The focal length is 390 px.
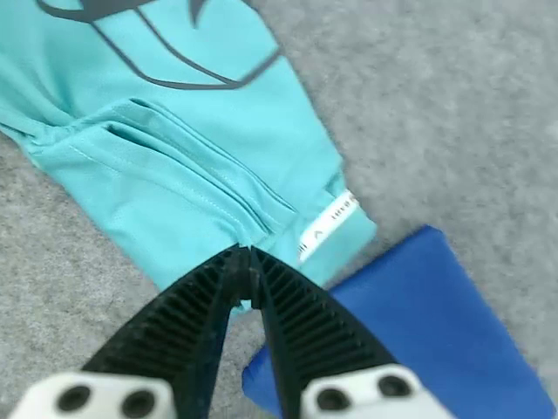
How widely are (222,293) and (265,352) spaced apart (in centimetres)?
15.6

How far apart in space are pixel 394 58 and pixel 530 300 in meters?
0.20

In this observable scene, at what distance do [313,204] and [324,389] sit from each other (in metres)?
0.14

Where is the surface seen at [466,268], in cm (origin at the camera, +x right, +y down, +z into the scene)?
(12.9, 4.3, 26.7)

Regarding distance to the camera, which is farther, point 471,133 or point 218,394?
point 218,394

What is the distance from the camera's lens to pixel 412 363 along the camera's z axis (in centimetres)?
26.6

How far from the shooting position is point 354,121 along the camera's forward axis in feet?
0.74

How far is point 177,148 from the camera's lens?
0.21 metres

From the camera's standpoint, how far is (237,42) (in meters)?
0.20

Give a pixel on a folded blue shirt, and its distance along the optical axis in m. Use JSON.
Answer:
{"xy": [437, 331], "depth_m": 0.258}

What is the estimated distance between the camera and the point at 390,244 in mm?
252

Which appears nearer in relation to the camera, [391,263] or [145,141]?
[145,141]

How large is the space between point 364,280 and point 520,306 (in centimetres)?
12.8

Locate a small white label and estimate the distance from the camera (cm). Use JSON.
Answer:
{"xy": [330, 217], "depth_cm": 20.6}

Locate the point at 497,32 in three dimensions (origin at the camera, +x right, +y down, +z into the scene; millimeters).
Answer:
(124, -95, 220)

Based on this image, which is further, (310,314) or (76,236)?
(76,236)

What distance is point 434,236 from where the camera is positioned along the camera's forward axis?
0.24 metres

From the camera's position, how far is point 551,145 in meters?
0.25

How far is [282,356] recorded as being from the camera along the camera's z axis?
0.294 feet
